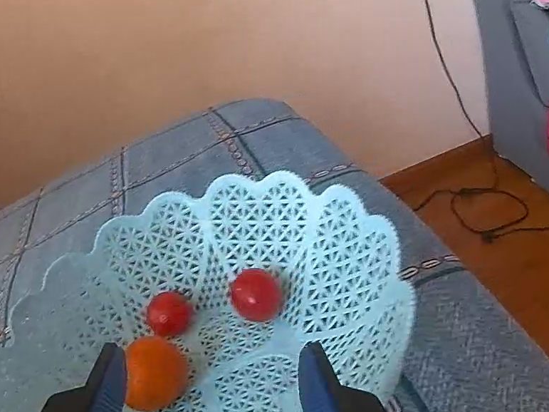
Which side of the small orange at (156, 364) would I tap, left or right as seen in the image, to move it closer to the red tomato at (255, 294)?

left

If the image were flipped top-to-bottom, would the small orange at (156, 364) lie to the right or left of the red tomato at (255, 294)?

left

